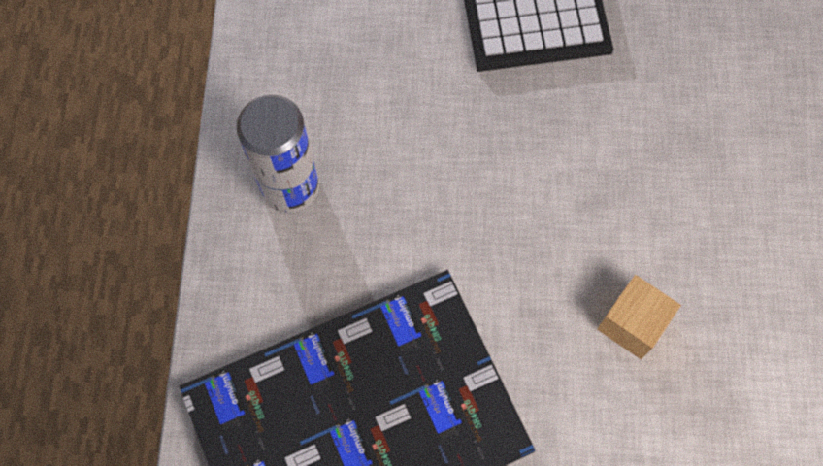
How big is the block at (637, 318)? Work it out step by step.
Actual size ≈ 5.7 cm
Edge pixels: (620, 345), (657, 289)
Size in pixels = √((657 - 620)² + (345 - 289)²) = 67 px
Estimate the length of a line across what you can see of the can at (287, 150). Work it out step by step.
Actual size ≈ 5.0 cm
Edge pixels: (250, 165), (309, 142)
Size in pixels = √((309 - 250)² + (165 - 142)²) = 63 px
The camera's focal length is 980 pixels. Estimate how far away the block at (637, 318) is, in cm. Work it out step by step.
Distance = focal length · actual size / size in pixels = 980 · 5.7 / 67 = 83.4 cm
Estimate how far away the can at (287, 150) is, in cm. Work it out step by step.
Distance = focal length · actual size / size in pixels = 980 · 5.0 / 63 = 77.8 cm
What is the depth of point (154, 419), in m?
1.690
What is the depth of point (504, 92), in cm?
91.9
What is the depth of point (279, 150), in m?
0.757
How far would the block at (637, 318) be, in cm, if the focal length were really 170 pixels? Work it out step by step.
Distance = focal length · actual size / size in pixels = 170 · 5.7 / 67 = 14.5 cm
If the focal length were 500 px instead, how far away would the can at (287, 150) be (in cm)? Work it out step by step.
Distance = focal length · actual size / size in pixels = 500 · 5.0 / 63 = 39.7 cm
